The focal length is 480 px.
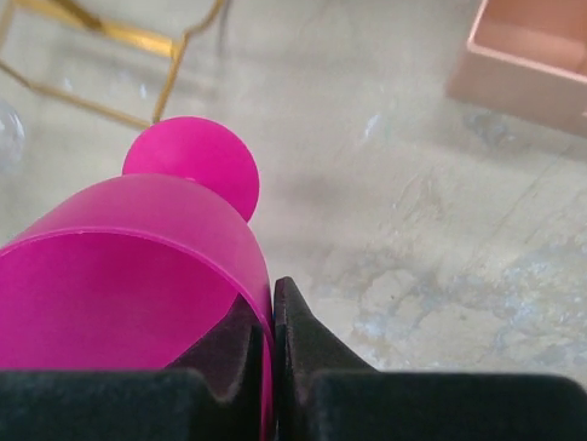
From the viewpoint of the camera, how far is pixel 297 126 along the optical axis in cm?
37.1

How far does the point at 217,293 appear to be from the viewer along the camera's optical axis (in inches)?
6.28

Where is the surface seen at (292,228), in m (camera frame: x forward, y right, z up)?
(0.368, -0.001, -0.006)

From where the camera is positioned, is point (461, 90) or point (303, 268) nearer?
point (461, 90)

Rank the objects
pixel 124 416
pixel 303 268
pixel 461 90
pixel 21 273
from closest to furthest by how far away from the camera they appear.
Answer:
pixel 124 416
pixel 21 273
pixel 461 90
pixel 303 268

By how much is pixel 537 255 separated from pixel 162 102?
11.34 inches

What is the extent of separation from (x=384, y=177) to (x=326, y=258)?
0.075 m

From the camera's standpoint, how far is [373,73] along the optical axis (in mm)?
364

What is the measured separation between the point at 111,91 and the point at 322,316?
0.255m

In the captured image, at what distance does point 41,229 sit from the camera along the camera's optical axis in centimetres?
9.9

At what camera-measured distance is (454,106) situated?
1.160 feet

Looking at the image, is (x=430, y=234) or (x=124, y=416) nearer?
(x=124, y=416)

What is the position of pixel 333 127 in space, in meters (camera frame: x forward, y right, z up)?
(0.367, 0.030, 0.070)

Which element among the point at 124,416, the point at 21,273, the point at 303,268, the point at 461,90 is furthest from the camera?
the point at 303,268

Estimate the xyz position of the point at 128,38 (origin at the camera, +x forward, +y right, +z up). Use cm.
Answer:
(34.1, -11.9, 13.1)

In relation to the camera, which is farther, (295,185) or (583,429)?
(295,185)

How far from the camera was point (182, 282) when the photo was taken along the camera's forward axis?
0.158 metres

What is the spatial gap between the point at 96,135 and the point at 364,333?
0.898 feet

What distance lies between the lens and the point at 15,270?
0.431ft

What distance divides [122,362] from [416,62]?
303 mm

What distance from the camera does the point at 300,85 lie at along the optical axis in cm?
37.2

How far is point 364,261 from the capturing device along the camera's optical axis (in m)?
0.358

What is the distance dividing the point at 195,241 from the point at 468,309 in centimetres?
28.8
